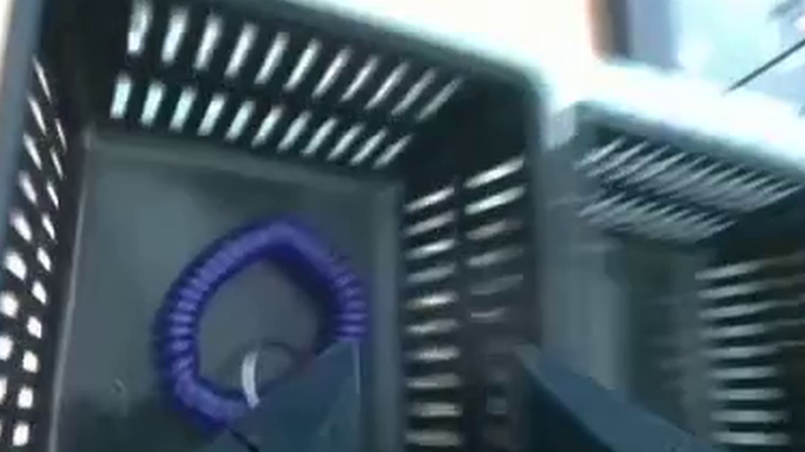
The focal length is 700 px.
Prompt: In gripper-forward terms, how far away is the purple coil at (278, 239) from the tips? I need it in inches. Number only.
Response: 2.7

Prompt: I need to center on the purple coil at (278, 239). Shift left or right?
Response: left

